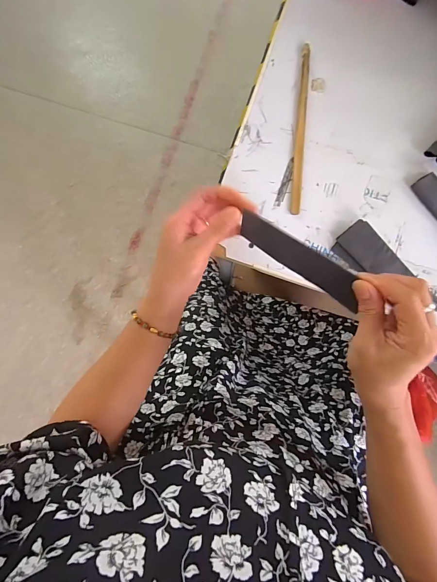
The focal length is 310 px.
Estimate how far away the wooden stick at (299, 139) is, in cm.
46.7
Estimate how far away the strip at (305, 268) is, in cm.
32.1
